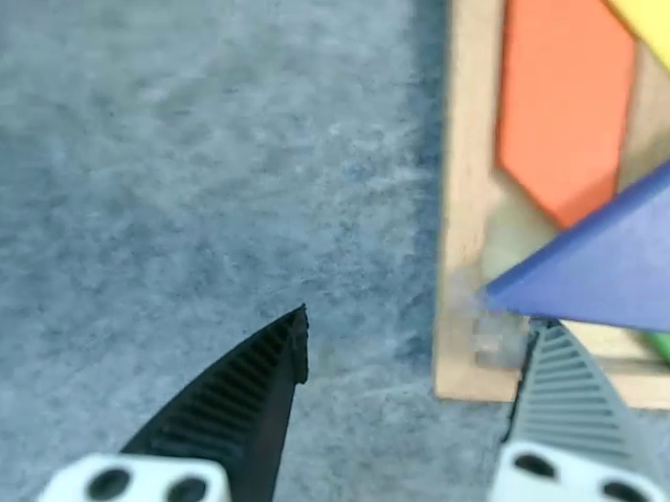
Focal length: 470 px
- What is the distance between the camera and pixel (393, 133)? Give it in centimetres. Roughly is fine. Tell me briefly.
- Pixel (393, 133) is at a depth of 12 centimetres.
- How far does pixel (120, 31) lie from the point of view of this shot? Give it in centimetres. Roughly is fine. Tell me briefly.
- From the viewpoint of this photo, pixel (120, 31) is 11 centimetres away.
- How far is pixel (393, 133) from pixel (184, 124)? Give it in centimetres. Roughly is fine. Tell me briefly.
- The distance from pixel (393, 133) to pixel (184, 124) is 5 centimetres.
